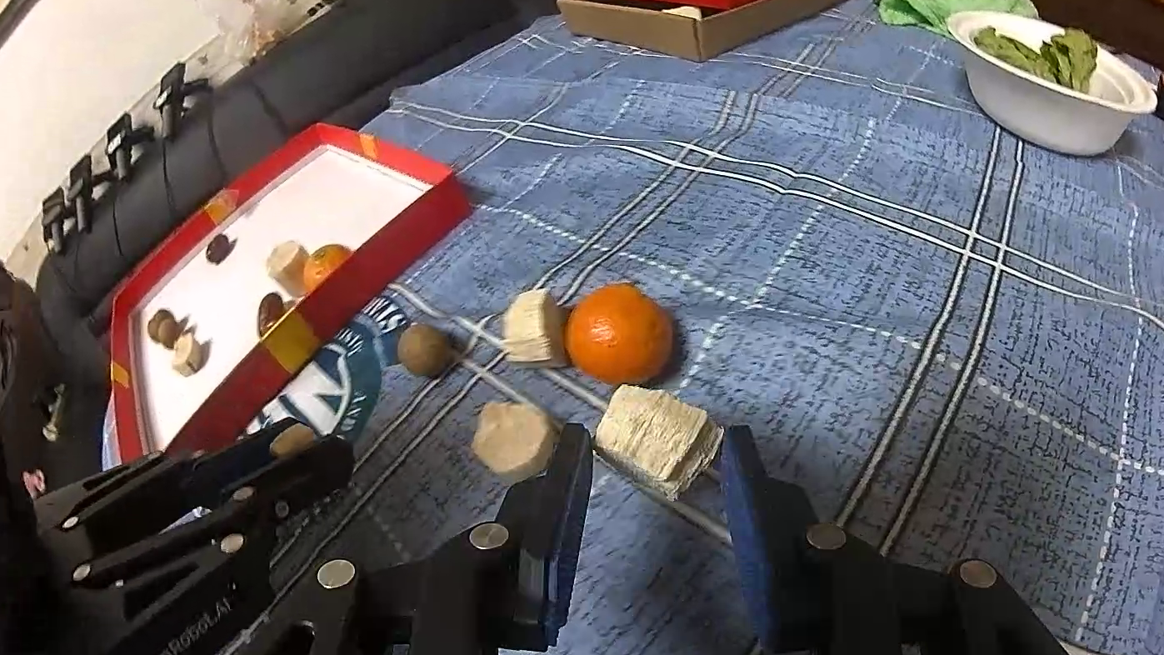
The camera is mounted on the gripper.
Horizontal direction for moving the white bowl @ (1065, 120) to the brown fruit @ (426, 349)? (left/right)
left

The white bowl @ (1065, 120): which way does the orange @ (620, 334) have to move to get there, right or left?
right

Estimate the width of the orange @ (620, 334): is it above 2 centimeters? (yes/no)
yes

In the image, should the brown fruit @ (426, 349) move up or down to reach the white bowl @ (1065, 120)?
up

